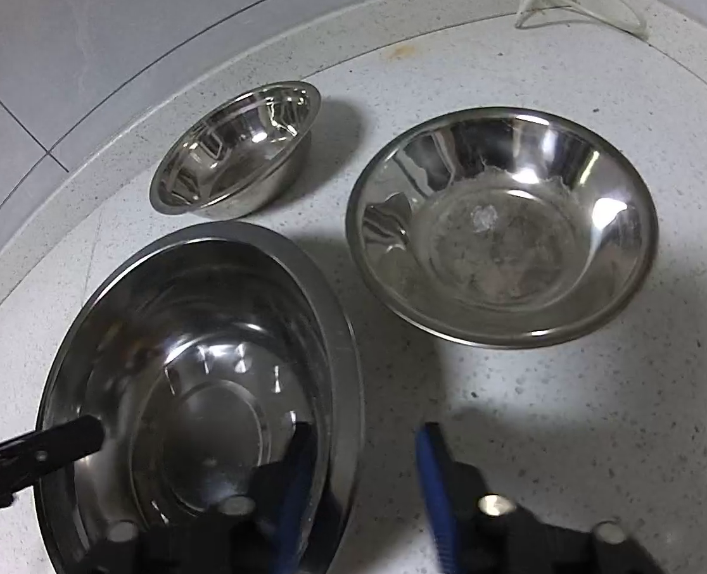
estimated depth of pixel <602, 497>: 102 millimetres
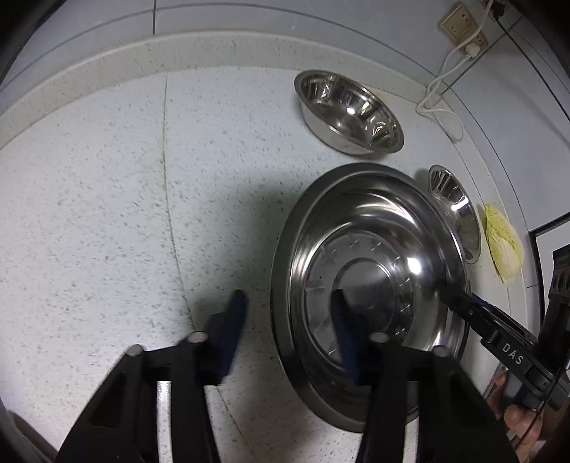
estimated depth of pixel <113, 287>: 110 millimetres
